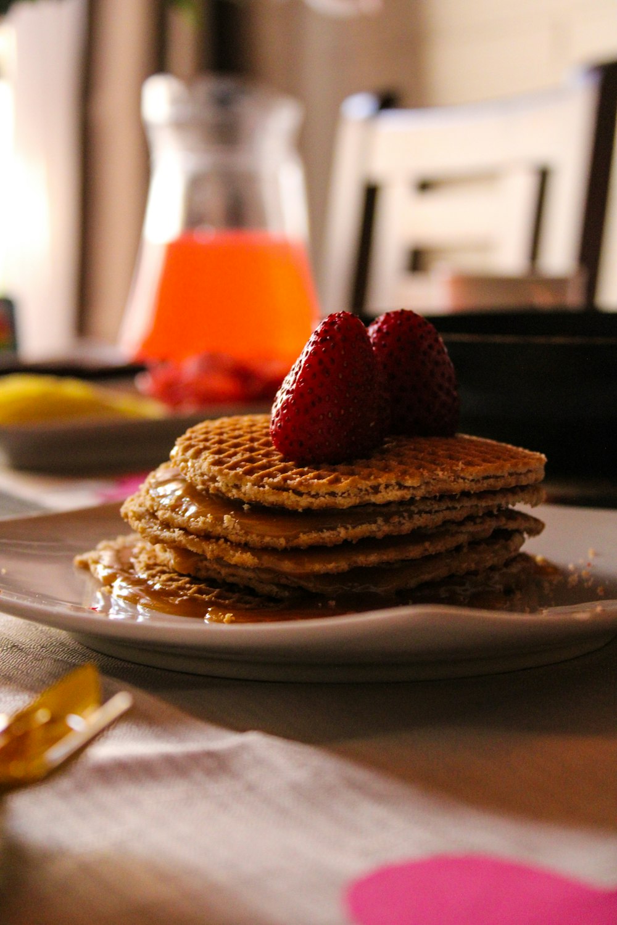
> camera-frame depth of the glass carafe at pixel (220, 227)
122.6 centimetres.
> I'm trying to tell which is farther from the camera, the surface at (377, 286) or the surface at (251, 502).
The surface at (377, 286).
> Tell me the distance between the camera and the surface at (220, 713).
39.9 centimetres.
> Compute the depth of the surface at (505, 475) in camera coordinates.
46.6 centimetres.
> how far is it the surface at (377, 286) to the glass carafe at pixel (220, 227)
28.8 centimetres.
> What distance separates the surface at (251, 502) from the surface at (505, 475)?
7.9 centimetres.
